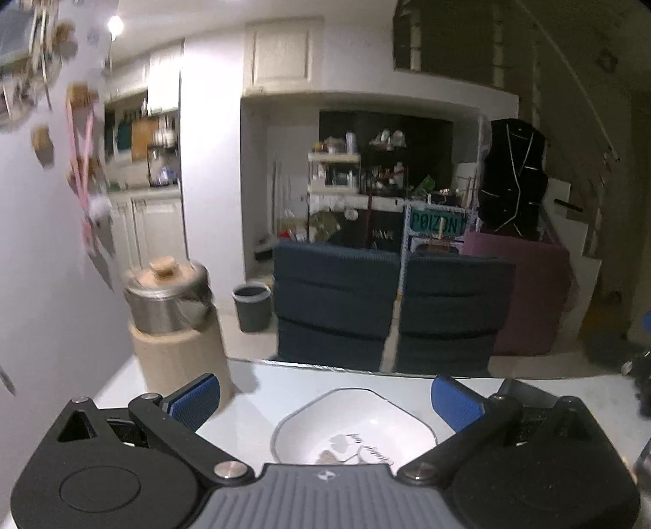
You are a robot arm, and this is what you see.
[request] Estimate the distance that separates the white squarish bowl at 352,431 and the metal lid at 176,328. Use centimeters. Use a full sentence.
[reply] The 3D distance between the white squarish bowl at 352,431 and the metal lid at 176,328 comes to 28.2cm.
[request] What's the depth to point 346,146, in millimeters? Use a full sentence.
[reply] The z-distance from the camera to point 346,146 is 1905mm.
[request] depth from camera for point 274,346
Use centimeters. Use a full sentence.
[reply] Relative to the camera, point 274,346 sits at a depth of 184.4cm.
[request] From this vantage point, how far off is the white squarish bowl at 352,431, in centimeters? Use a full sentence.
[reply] From where the picture was taken, the white squarish bowl at 352,431 is about 41.4cm away.
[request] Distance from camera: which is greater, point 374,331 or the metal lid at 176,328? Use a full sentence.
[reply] In terms of distance to the camera, between point 374,331 and the metal lid at 176,328 the larger belongs to point 374,331.
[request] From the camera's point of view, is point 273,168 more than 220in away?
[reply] no
